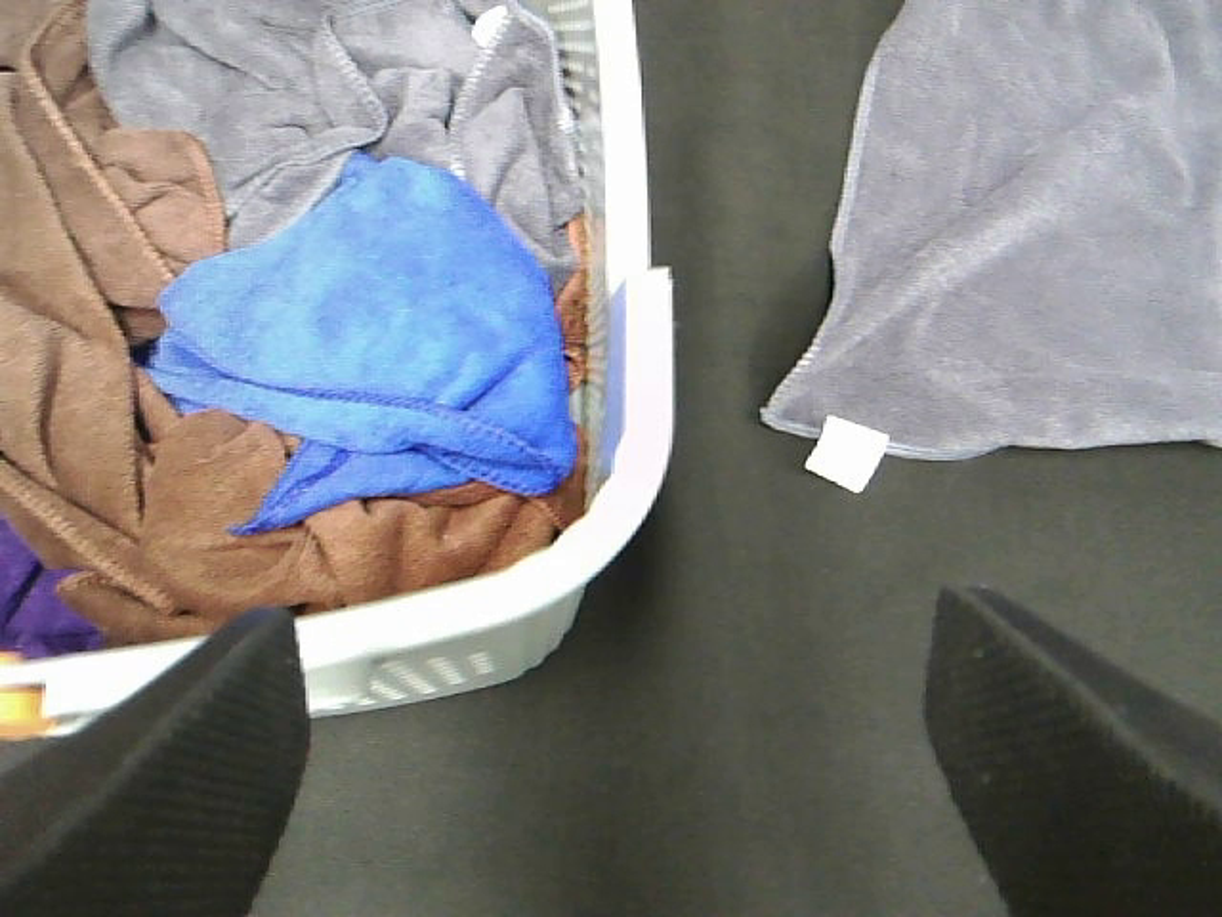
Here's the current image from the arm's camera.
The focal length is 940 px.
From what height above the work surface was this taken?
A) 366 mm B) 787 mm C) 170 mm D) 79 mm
A) 366 mm
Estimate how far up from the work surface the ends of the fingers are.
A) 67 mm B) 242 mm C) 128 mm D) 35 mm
B) 242 mm
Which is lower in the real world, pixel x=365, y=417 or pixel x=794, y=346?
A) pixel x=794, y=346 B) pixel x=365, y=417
A) pixel x=794, y=346
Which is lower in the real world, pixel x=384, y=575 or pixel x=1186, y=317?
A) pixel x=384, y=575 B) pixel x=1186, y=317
B) pixel x=1186, y=317
